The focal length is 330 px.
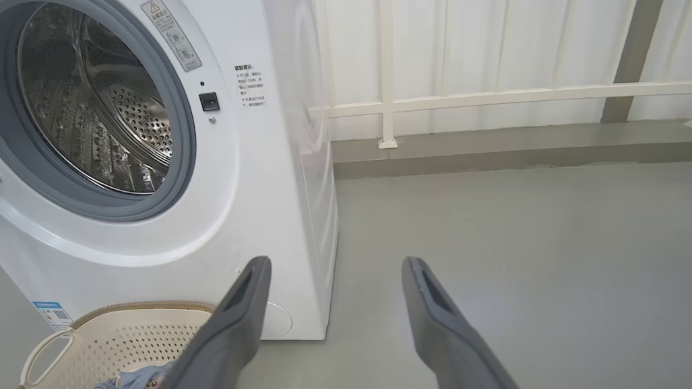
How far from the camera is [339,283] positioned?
734mm

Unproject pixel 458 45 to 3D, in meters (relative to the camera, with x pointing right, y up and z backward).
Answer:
(0.362, 0.484, -1.134)

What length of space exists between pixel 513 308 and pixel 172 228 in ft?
2.040

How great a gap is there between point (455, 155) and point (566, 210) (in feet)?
1.225

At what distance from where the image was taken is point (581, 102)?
4.149 ft

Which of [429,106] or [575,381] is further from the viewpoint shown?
[429,106]

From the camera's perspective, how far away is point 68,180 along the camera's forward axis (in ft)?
1.628

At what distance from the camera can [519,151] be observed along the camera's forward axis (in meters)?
1.146

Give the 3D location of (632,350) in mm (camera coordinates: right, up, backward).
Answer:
(461, -251, -538)

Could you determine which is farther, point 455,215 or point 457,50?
point 457,50

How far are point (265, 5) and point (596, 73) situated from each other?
1.248 metres

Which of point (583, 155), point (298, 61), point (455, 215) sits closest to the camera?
point (298, 61)

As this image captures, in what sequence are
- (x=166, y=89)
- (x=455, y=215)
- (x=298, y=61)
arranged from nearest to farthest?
1. (x=166, y=89)
2. (x=298, y=61)
3. (x=455, y=215)

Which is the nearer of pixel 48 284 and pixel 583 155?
pixel 48 284

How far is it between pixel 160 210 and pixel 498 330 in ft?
1.971

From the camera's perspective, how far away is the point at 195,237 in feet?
1.625

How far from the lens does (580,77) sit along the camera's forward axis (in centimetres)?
117.2

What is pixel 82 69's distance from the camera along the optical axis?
0.582 metres

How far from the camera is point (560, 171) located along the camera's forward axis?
3.661ft

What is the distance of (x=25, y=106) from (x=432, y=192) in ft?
3.222

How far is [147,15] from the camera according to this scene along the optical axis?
353mm

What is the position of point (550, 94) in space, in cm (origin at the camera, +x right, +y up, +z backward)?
(67.1, 32.8, -115.2)

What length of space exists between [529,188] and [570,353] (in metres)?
0.601
